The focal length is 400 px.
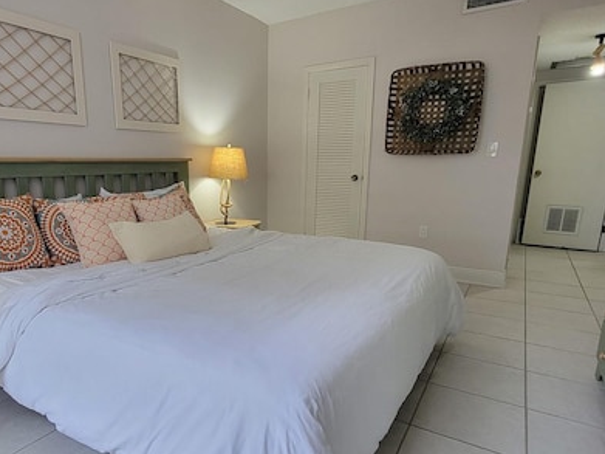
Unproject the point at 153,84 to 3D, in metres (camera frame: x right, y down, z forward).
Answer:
(-1.17, -1.10, 2.99)

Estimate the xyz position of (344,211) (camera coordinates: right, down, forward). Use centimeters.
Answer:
(39, -16, 439)

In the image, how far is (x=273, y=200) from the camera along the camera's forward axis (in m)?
4.69

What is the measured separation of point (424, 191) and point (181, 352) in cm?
333

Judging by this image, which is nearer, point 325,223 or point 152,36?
point 152,36

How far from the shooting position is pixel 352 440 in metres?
1.15

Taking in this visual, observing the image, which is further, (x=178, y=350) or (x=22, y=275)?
(x=22, y=275)

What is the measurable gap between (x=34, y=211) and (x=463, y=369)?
8.36ft

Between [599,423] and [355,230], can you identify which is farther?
[355,230]

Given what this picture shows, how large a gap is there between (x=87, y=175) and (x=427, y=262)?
2.16 metres

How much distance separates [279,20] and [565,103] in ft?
11.6

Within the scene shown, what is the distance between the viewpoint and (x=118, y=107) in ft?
8.81

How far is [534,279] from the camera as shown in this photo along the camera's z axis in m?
4.22

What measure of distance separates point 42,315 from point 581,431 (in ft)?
7.46

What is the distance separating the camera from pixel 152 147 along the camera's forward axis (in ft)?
9.96

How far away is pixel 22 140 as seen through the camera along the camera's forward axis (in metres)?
2.14

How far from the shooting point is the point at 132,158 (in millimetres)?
2811

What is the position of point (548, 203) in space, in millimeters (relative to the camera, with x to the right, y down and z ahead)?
(2965, -270, 5628)

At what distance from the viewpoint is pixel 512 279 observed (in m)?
4.19

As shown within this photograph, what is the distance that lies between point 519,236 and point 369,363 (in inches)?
208

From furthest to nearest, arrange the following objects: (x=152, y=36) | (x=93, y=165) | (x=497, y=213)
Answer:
(x=497, y=213) > (x=152, y=36) > (x=93, y=165)

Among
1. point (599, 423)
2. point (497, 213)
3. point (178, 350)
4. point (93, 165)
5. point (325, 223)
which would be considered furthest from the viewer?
point (325, 223)

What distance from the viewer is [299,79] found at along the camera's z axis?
4358 mm
